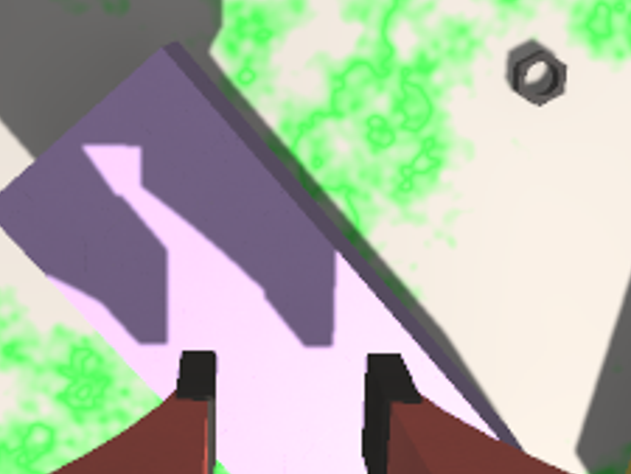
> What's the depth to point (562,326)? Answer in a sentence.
In this image, the depth of point (562,326) is roughly 23.5 centimeters.
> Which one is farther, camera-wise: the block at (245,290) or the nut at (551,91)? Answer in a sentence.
As for the block at (245,290) and the nut at (551,91), the farther away is the nut.
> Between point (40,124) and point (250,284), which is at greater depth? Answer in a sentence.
For point (40,124) versus point (250,284), the deeper object is point (40,124).
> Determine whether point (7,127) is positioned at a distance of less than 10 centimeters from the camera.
No
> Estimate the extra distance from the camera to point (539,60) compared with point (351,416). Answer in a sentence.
The difference in camera distance, point (539,60) minus point (351,416), is 3.7 centimeters.
